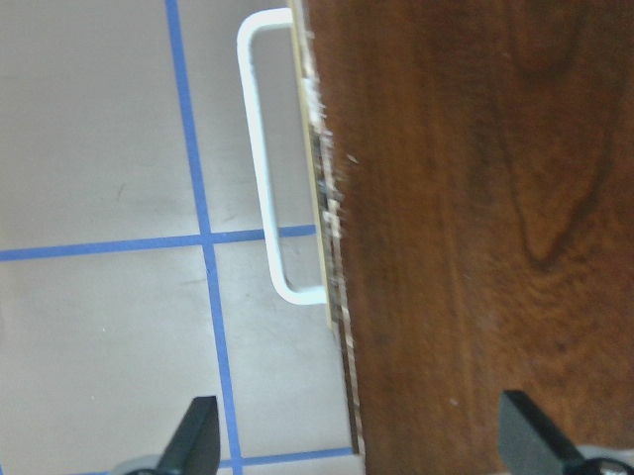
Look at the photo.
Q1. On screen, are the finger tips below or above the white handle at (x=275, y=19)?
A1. below

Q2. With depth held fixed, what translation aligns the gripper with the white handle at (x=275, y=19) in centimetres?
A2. 3.7 centimeters left, then 16.6 centimeters up

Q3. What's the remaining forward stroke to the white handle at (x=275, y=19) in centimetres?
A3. 10.9 centimeters

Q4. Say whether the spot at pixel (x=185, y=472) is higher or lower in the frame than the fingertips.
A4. lower

